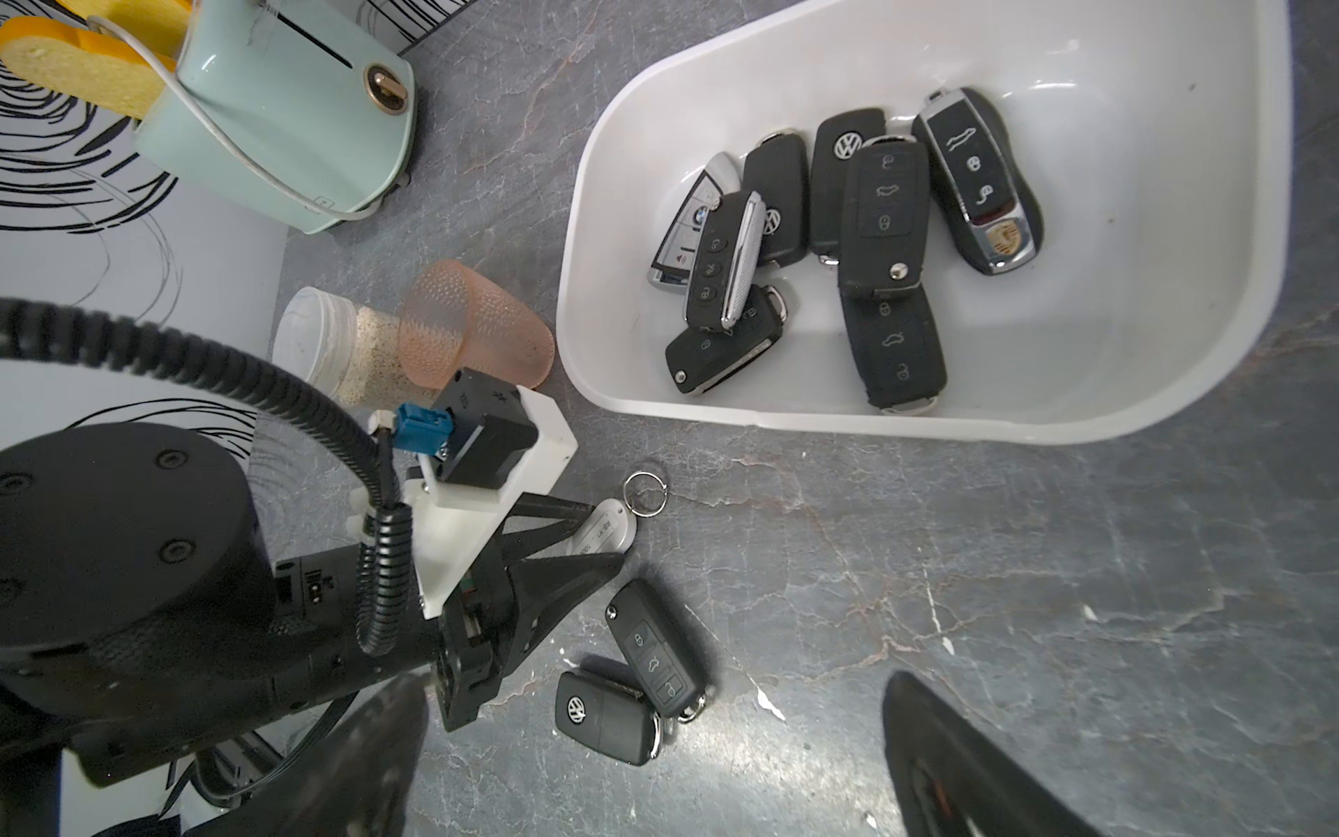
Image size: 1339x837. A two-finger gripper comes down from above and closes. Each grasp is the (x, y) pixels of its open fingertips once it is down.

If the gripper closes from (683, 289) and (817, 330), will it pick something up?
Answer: Yes

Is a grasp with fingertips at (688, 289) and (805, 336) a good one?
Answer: Yes

